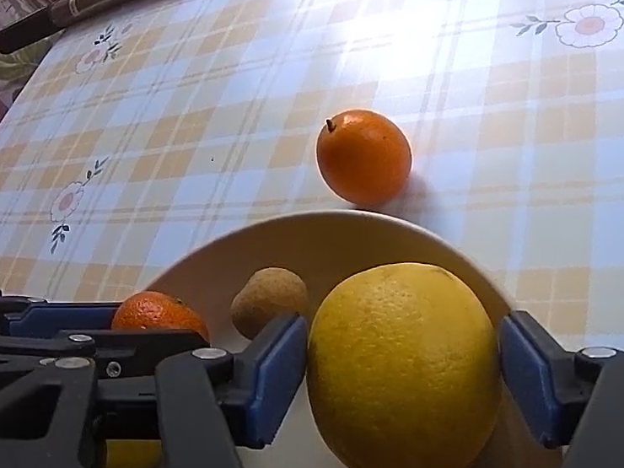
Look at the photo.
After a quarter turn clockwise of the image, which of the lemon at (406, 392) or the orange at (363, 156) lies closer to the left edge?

the lemon

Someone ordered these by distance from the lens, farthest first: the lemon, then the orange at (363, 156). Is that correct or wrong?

wrong

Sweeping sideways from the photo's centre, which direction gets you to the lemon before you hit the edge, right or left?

right

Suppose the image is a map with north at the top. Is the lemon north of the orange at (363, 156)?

no

